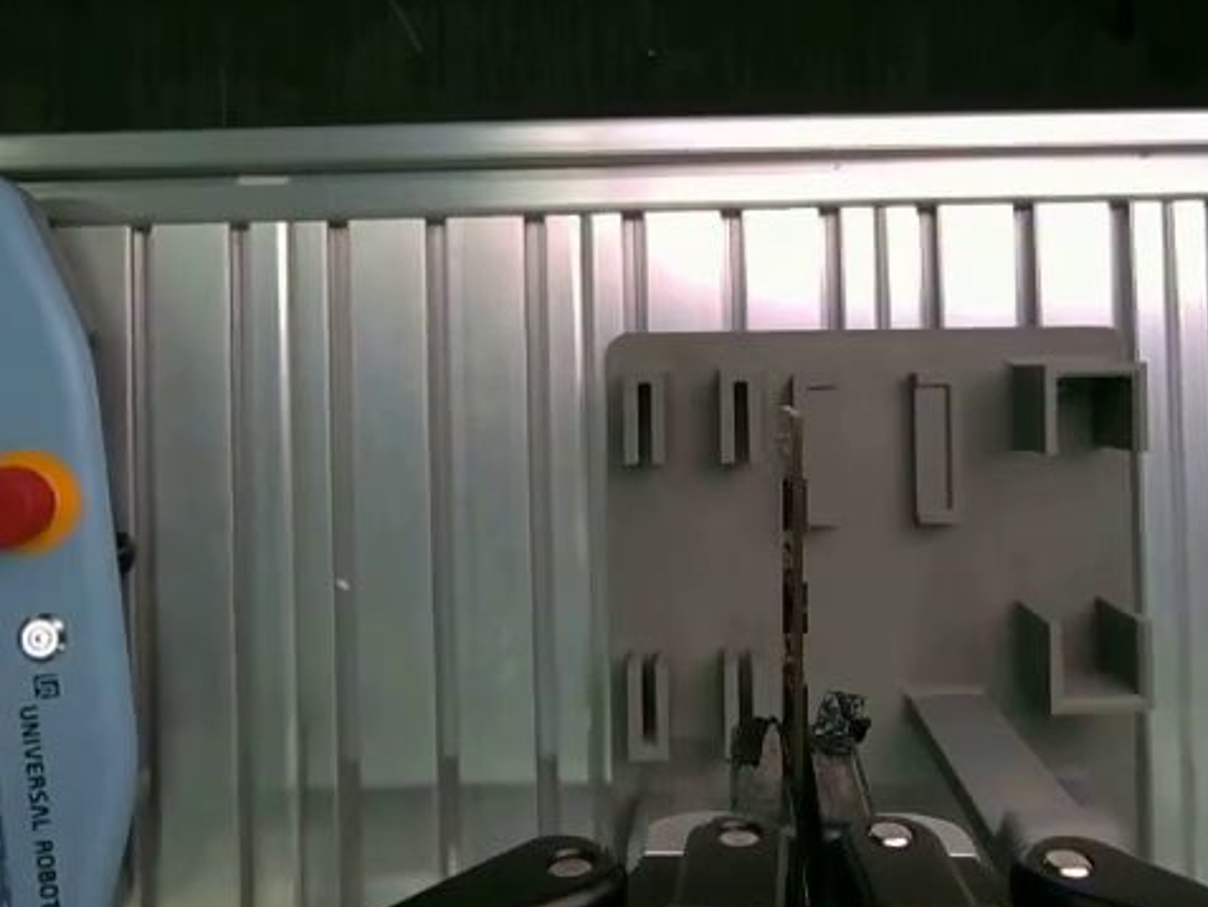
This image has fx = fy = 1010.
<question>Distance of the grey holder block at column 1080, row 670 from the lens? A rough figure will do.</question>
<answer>about 0.39 m</answer>
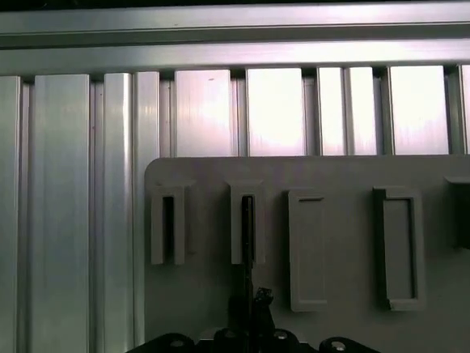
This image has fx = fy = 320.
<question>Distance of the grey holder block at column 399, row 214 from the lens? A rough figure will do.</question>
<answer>about 0.16 m</answer>
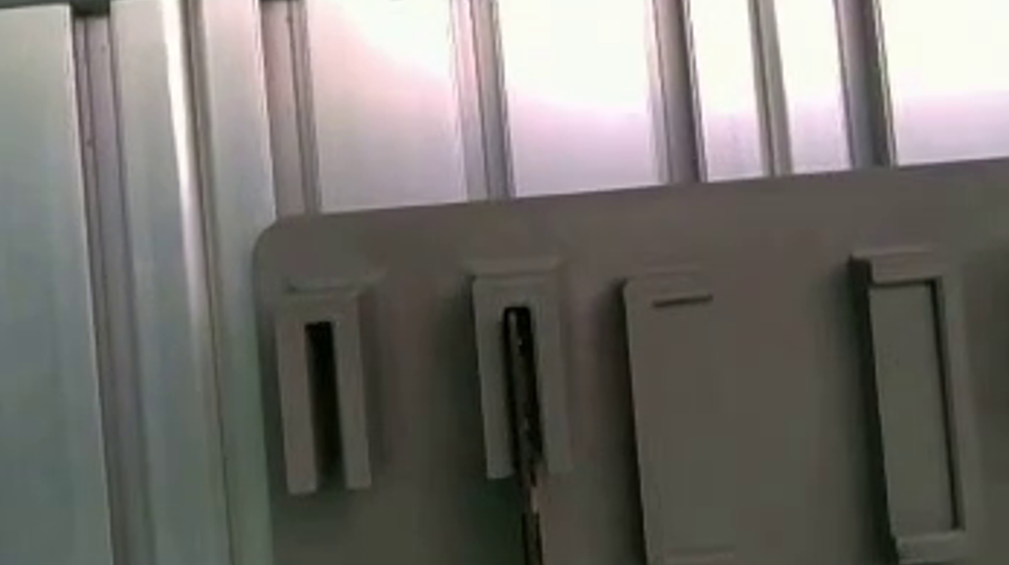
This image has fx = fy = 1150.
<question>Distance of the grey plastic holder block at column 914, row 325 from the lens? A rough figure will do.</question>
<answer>about 0.22 m</answer>
